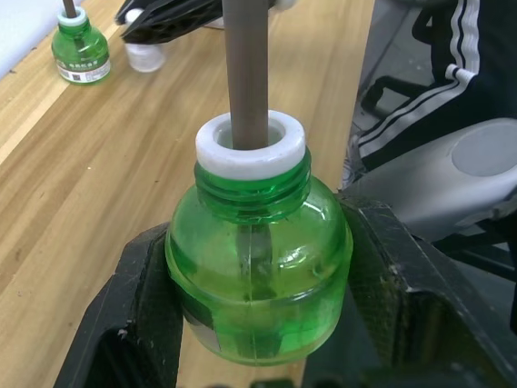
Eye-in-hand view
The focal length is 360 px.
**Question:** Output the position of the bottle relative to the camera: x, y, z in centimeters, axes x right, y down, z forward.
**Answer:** [1.2, 0.4, 7.3]

